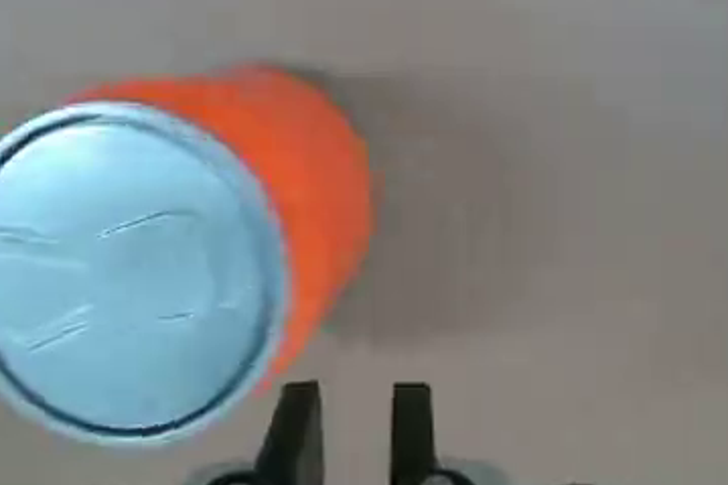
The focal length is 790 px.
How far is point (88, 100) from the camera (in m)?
0.36
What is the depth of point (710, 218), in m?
0.52
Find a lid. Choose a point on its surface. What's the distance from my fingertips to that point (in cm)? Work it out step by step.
Where the fingertips would meet: at (361, 416), depth: about 15.6 cm
Lid: at (114, 258), depth: about 35.5 cm
Ahead = object depth - fingertip depth = 35.5 - 15.6 = 19.9 cm
Right of the fingertips: about -12.3 cm
Down from the fingertips: about -0.1 cm
Straight-line distance = sqrt(ahead^2 + right^2 + down^2) = sqrt(19.9^2 + (-12.3)^2 + (-0.1)^2) = 23.4 cm
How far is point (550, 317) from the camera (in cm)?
54.5
